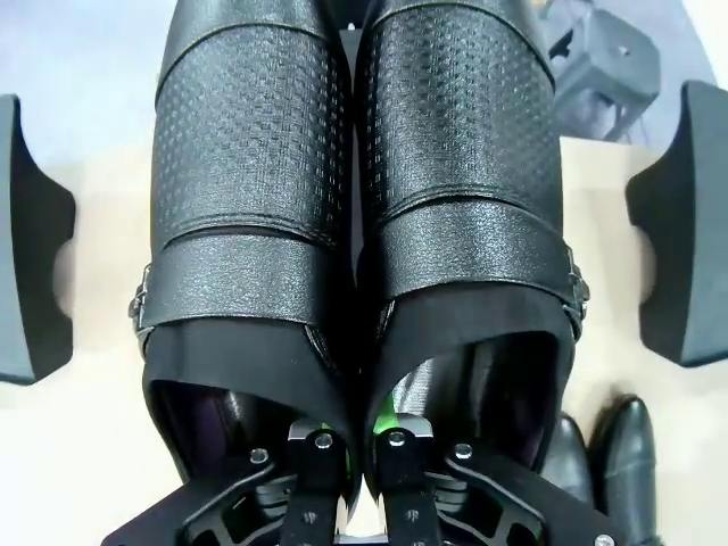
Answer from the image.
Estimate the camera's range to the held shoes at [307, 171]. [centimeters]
10.9 cm
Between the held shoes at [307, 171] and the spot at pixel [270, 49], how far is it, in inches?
1.6 in
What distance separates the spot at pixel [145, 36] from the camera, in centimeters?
114.9 cm
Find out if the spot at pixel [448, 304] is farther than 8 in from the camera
No
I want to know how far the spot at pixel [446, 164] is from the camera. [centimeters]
10.4 cm
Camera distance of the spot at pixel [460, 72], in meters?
0.105 m
